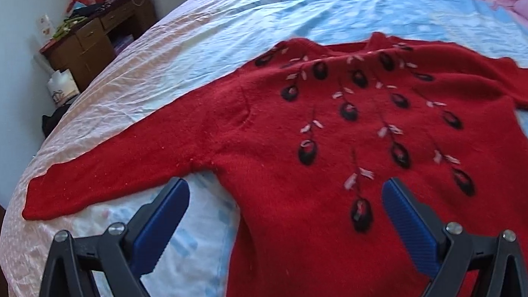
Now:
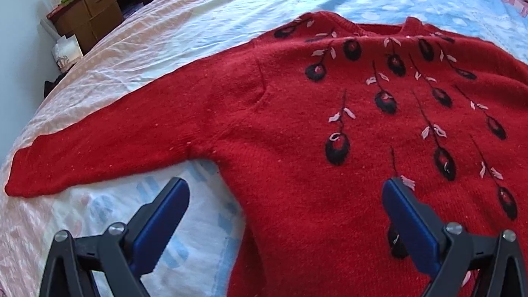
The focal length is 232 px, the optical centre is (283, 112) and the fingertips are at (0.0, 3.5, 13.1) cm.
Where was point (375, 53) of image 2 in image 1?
[341, 70]
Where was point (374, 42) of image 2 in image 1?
[339, 61]
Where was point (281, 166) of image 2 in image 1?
[264, 168]
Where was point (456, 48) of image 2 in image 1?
[415, 55]
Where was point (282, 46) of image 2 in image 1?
[262, 73]
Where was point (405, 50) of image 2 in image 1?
[367, 64]
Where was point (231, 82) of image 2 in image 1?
[221, 108]
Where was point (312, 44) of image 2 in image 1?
[286, 70]
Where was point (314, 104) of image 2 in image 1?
[288, 120]
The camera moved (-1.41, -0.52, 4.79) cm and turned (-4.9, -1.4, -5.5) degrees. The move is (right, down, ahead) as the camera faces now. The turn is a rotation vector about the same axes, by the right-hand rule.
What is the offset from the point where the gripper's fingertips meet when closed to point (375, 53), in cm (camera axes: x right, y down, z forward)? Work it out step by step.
In image 1: (341, 70)
Lens distortion: too large to triangulate
Estimated depth: about 23.1 cm
Right of the camera: about 10.1 cm
Down from the camera: about -6.5 cm
From the fingertips = (right, down, depth) - fingertips = (10.1, -6.5, 23.1) - (0.0, 3.5, 13.1) = (10.1, -10.0, 10.0) cm
Would the fingertips close on that exact spot? no
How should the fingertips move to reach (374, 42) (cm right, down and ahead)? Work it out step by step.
In image 1: (339, 61)
Lens distortion: too large to triangulate
Estimated depth: about 23.5 cm
Right of the camera: about 10.1 cm
Down from the camera: about -7.9 cm
From the fingertips = (right, down, depth) - fingertips = (10.1, -7.9, 23.5) - (0.0, 3.5, 13.1) = (10.1, -11.4, 10.4) cm
Would the fingertips close on that exact spot? no
